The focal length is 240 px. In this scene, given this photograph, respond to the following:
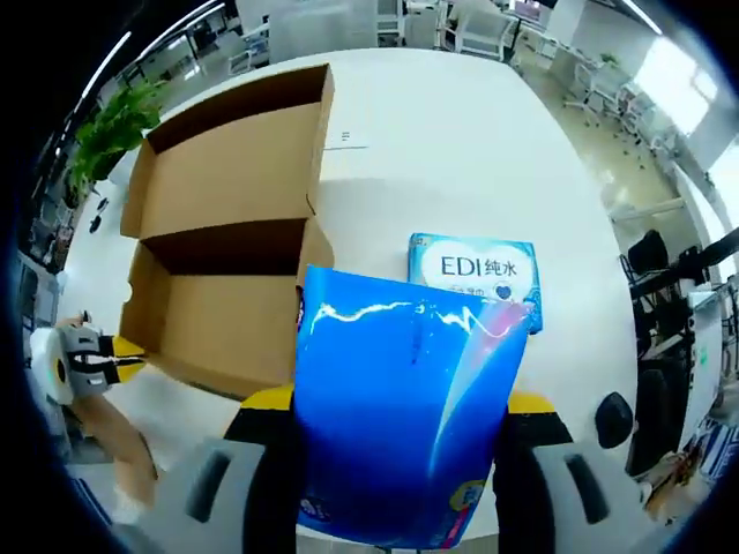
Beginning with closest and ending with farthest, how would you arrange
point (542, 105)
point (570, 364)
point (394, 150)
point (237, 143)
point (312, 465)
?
1. point (312, 465)
2. point (237, 143)
3. point (570, 364)
4. point (394, 150)
5. point (542, 105)

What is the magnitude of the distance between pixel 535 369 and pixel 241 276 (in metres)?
0.371

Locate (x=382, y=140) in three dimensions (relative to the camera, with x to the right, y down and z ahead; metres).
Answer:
(-0.011, -0.226, 0.341)

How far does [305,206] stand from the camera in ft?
0.607

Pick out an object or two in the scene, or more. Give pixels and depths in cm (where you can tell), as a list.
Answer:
- table (462, 150): 33.5 cm
- potted plant (110, 129)
- soft blue tissue pack (398, 427): 7.5 cm
- teal pack printed EDI (476, 275): 20.2 cm

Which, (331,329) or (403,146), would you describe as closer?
(331,329)

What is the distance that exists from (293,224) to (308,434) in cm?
16.7

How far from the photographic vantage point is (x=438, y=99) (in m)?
0.390

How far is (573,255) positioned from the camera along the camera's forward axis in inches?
10.83

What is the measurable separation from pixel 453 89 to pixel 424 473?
2.071ft

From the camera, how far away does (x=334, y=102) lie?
390 millimetres

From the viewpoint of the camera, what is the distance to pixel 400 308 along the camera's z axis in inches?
3.24

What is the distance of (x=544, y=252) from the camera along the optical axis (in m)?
0.276

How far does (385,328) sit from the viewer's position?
3.20 inches

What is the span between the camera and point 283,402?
8.4cm

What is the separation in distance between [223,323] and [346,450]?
25.6 centimetres

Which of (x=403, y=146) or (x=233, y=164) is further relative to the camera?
(x=403, y=146)

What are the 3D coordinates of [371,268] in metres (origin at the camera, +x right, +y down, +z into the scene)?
(-0.020, -0.015, 0.270)
